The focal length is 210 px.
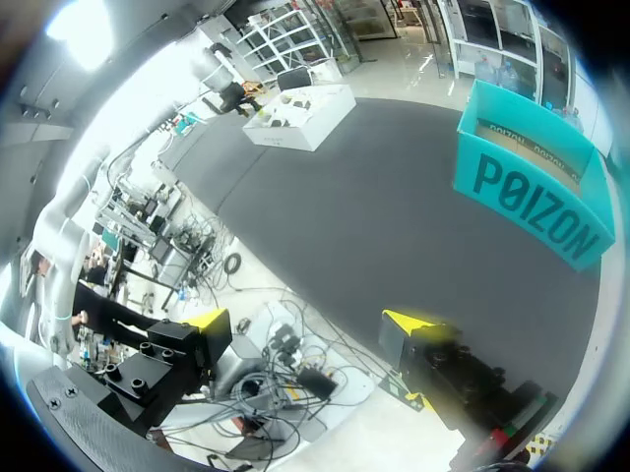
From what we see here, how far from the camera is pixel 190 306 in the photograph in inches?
68.31

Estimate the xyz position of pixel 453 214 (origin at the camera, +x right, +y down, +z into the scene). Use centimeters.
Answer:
(29.5, -4.8, 34.5)

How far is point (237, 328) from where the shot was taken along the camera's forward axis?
1350 millimetres

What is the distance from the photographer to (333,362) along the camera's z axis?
901mm

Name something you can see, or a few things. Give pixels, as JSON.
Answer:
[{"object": "teal box", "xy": [532, 188]}]

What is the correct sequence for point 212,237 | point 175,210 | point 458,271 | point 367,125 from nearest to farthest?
point 458,271 < point 367,125 < point 212,237 < point 175,210

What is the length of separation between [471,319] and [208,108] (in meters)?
5.46

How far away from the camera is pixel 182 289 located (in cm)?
183.0

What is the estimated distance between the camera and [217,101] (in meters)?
3.86

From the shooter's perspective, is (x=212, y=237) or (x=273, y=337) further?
(x=212, y=237)

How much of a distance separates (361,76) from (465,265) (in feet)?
10.90

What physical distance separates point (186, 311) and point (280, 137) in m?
1.89

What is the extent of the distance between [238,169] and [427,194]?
71.3 centimetres

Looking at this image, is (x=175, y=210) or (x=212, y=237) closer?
(x=212, y=237)

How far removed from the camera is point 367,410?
741 millimetres

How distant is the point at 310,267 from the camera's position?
446 millimetres

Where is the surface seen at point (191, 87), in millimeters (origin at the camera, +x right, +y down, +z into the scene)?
(-373, -487, 455)

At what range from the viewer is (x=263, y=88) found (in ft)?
13.23
